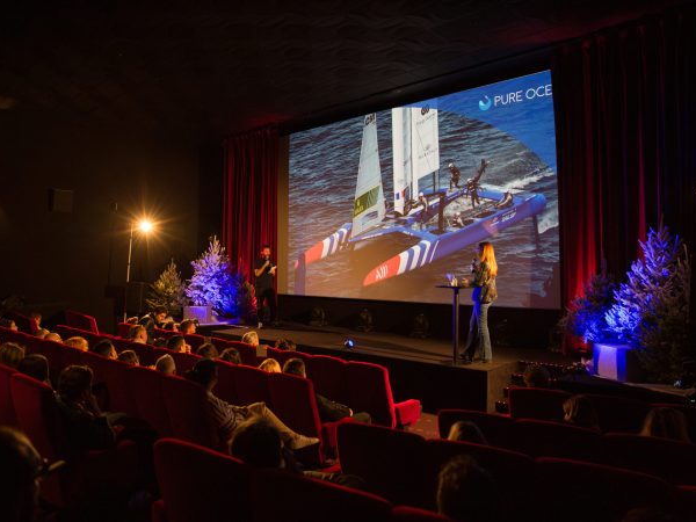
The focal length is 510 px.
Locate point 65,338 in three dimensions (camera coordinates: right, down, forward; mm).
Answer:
(-3641, 995, 6528)

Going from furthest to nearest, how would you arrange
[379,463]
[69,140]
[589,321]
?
1. [69,140]
2. [589,321]
3. [379,463]

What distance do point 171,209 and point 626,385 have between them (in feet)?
31.7

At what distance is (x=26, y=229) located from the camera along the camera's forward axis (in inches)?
361

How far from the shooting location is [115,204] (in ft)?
33.8

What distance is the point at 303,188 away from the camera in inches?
406

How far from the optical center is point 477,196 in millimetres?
7617

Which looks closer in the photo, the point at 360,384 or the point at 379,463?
the point at 379,463

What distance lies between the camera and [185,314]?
988cm

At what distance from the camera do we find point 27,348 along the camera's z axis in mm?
4803

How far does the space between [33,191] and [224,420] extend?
8.40 metres

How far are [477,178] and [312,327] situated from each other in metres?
3.97

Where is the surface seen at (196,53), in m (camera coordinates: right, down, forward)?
(-2.10, -2.87, 7.07)

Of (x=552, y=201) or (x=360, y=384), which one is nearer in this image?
(x=360, y=384)

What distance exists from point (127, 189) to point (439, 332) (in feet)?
23.2

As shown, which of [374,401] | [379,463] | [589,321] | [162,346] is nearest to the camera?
[379,463]

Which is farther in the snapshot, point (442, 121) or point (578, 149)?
point (442, 121)

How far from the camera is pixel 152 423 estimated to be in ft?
10.8

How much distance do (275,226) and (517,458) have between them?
30.1 ft

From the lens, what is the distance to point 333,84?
27.7 feet

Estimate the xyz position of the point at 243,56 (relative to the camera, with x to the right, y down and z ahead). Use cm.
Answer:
(-148, -289, 722)

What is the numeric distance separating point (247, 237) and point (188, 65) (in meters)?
4.32

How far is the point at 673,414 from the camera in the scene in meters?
2.56
